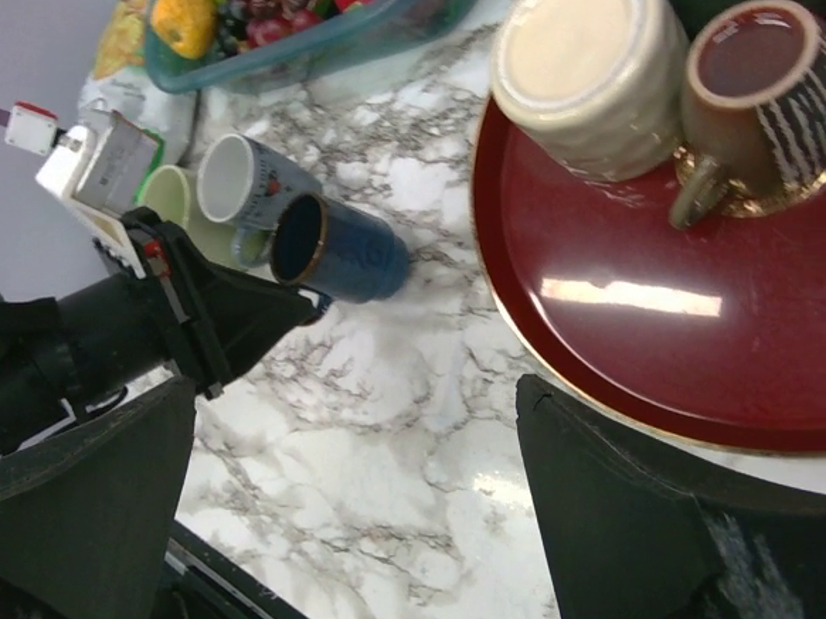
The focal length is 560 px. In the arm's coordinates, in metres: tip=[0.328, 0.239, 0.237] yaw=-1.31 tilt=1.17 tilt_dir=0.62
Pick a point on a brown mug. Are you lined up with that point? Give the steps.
Brown mug: at (755, 72)
Going straight down, the gripper lands at: (610, 400)
Gap right in the image ~ 0.091 m
Gap up in the image ~ 0.119 m
Image right, in the arm's axes = (cos(yaw), sin(yaw)) = (cos(-1.31), sin(-1.31)) = (0.258, -0.966)
Image up, in the arm's axes = (-sin(yaw), cos(yaw)) = (0.966, 0.258)
Move = gap right * image right + gap up * image up = 0.091 * (0.258, -0.966) + 0.119 * (0.966, 0.258) = (0.138, -0.057) m
Target = tip + move = (0.328, 0.239) + (0.138, -0.057) = (0.466, 0.182) m
Length of the move = sqrt(0.138**2 + (-0.057)**2) = 0.149 m
Lined up (within 0.02 m)? 0.149 >= 0.02, so no
